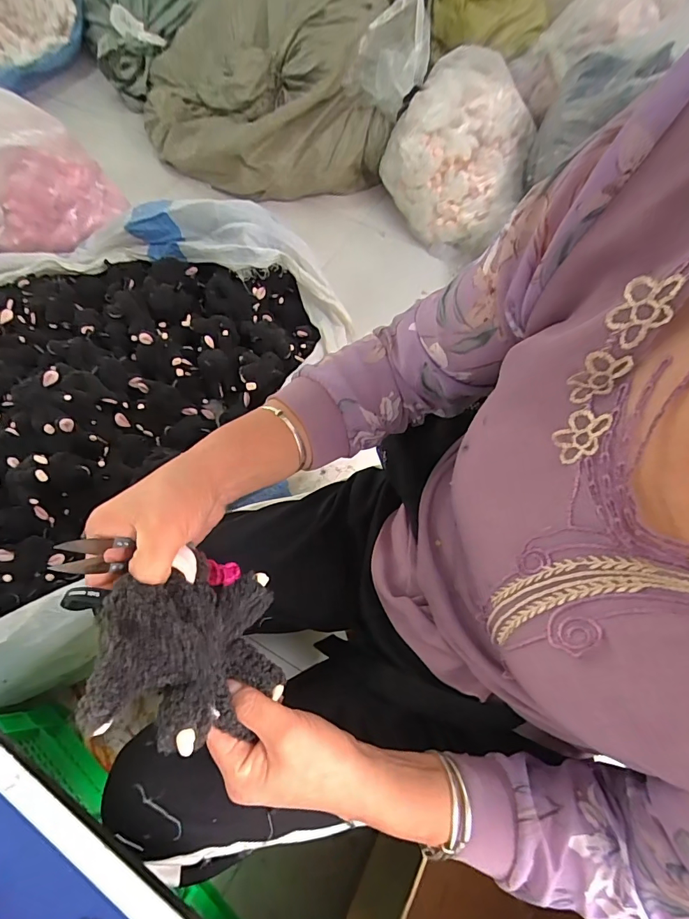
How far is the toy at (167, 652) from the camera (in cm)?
29.1
